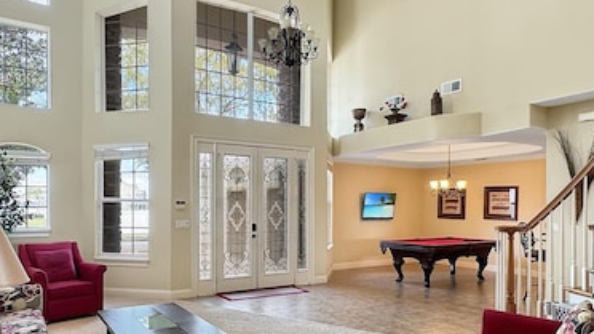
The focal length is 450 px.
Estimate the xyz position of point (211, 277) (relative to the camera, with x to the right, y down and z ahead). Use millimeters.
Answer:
(-1250, 1606, 6280)

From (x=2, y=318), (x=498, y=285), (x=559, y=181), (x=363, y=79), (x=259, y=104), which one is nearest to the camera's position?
(x=2, y=318)

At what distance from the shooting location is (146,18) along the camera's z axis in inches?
256

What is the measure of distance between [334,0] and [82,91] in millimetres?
5388

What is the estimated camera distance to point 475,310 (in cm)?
568

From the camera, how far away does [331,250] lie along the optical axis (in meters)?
8.92

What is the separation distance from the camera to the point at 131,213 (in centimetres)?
623

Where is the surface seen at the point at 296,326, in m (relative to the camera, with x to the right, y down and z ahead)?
(-0.02, 1.73, 4.69)

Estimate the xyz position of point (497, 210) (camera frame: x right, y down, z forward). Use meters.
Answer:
(4.03, 0.91, 9.40)

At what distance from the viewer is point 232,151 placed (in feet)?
21.8

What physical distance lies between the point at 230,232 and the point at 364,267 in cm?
396

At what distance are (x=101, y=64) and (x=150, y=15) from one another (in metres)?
1.06

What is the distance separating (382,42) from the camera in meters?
8.26

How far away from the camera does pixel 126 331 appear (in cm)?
323

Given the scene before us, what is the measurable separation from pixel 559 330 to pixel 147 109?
541 centimetres

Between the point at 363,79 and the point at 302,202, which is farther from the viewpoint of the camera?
the point at 363,79

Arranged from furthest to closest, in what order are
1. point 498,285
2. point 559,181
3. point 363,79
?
point 363,79 > point 559,181 > point 498,285

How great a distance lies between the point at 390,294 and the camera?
6578mm

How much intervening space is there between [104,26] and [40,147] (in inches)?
81.3

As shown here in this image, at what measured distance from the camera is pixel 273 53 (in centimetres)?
483

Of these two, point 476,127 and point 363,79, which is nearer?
point 476,127

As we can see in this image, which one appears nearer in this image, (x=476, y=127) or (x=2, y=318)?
(x=2, y=318)

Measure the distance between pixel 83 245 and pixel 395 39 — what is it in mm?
6078
